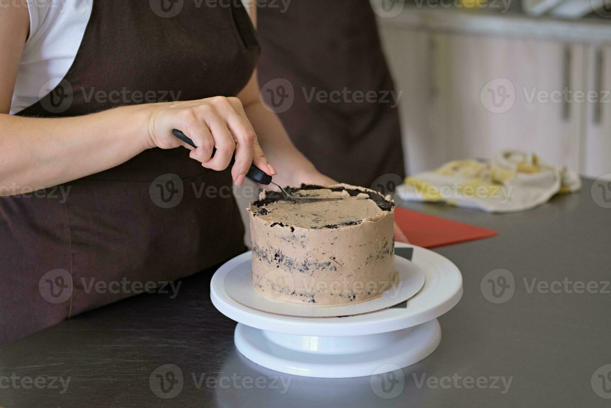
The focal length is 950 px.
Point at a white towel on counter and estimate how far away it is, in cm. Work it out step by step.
Position in the image: (492, 183)
Opposite edges: (397, 189), (580, 180)
Size in the image = √((580 − 397)² + (189 − 180)²) = 183 px
True size ≈ 30.4 cm
Distance from the camera = focal length × true size / size in the image = 950 × 30.4 / 183 = 157.8 cm
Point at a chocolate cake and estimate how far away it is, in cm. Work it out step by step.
Position in the image: (322, 245)
Opposite edges: (252, 246), (394, 244)
Size in the image = √((394 − 252)² + (246 − 244)²) = 142 px
True size ≈ 15.2 cm
Distance from the camera = focal length × true size / size in the image = 950 × 15.2 / 142 = 101.7 cm
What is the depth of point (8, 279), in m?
1.13
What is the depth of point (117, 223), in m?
1.16
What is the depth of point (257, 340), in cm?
102.9
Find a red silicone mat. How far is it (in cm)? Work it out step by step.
Position in the image: (436, 229)
Opposite edges: (395, 221), (496, 234)
Size in the image = √((496 − 395)² + (234 − 221)²) = 102 px
True size ≈ 15.0 cm
Distance from the camera = focal length × true size / size in the image = 950 × 15.0 / 102 = 139.7 cm
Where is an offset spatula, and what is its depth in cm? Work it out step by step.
Position in the image: (265, 177)
Opposite edges: (171, 131), (362, 199)
Size in the image = √((362 − 171)² + (199 − 131)²) = 203 px
True size ≈ 23.3 cm
Distance from the camera = focal length × true size / size in the image = 950 × 23.3 / 203 = 109.0 cm
